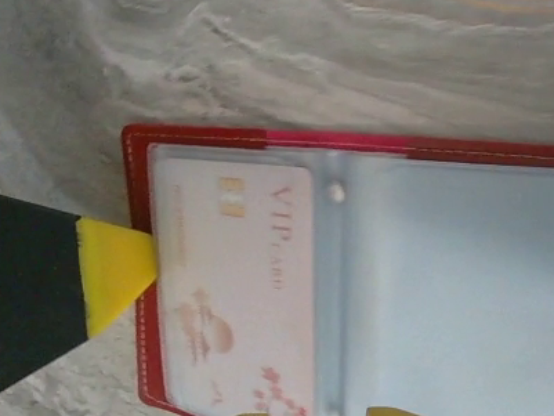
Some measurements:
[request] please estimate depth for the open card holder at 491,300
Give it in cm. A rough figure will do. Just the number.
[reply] 13
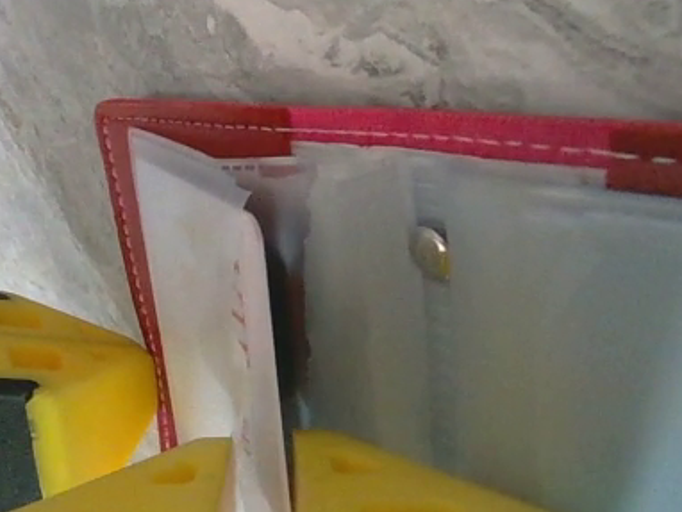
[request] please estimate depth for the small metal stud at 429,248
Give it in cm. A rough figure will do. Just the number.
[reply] 8
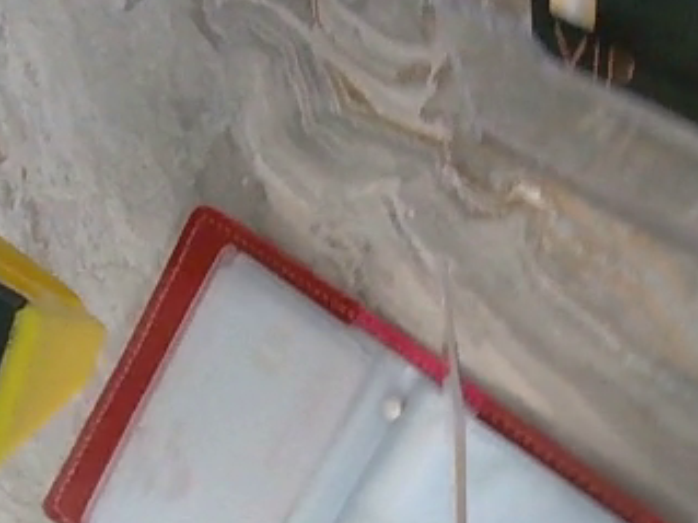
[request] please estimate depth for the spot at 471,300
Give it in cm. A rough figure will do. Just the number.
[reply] 21
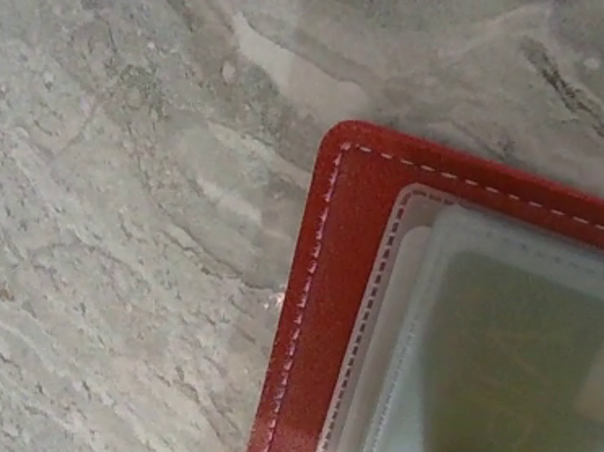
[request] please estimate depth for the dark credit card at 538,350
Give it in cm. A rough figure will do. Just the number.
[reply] 8
